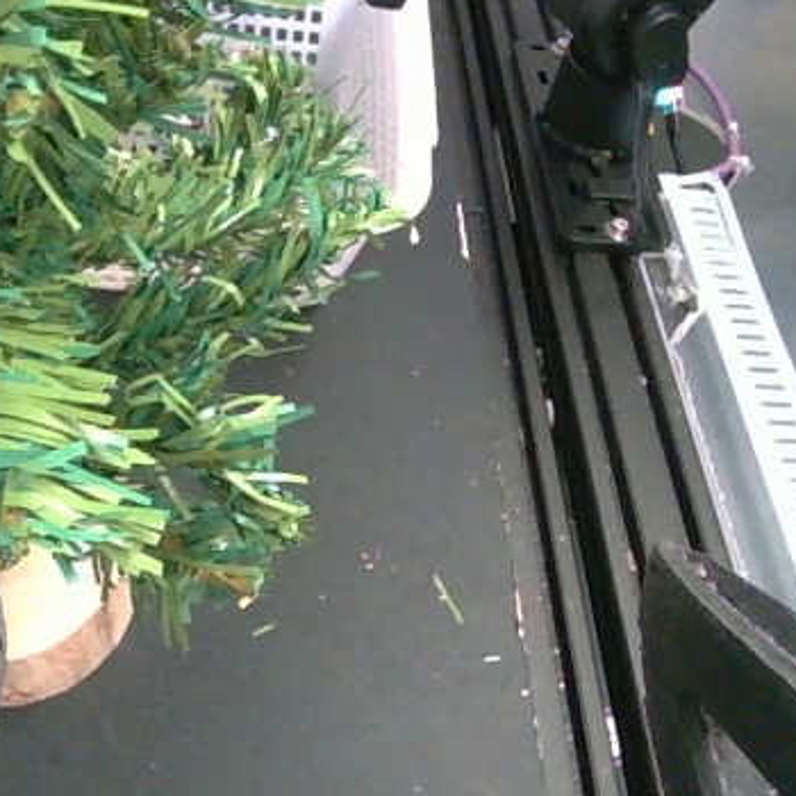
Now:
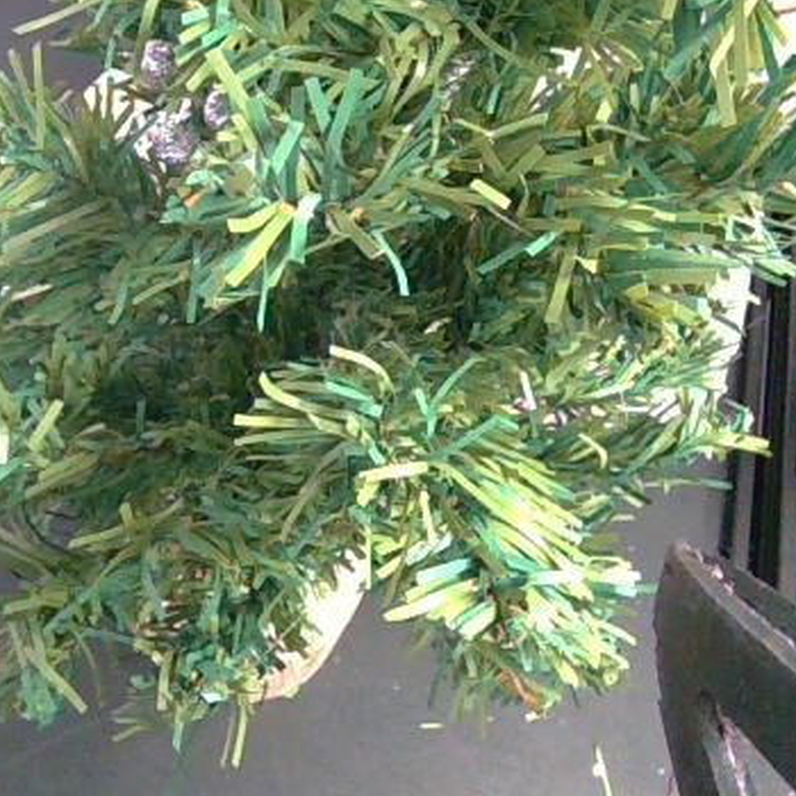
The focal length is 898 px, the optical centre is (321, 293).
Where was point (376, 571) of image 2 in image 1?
out of view
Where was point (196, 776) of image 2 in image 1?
[27, 791]
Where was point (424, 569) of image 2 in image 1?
out of view
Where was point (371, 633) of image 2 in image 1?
hidden
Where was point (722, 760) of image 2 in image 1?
on the gripper
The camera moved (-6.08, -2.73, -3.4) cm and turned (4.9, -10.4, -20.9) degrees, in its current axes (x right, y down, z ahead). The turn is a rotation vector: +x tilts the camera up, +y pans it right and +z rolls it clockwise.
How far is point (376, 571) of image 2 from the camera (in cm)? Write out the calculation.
Same point in image 1: out of view, so can't triangulate
Estimated depth: about 15.4 cm
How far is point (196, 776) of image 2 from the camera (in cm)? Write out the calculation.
Same point in image 1: (27, 791)
Lens distortion: small
Without the rotation = (27, 791) rotated by (-4.9, 10.4, 20.9) degrees = (20, 752)
Parallax in x = 20 - 196 = -176 px
Pixels from centre = 20 - 321 = -301 px
Depth = (focal length * move right - pixels from centre * move ahead) / parallax = (898 * (-6.08) - (-301) * (-3.4)) / (-176) = (-5459.84 - 1023.4) / (-176) = -6483.24 / (-176) = 36.8 cm
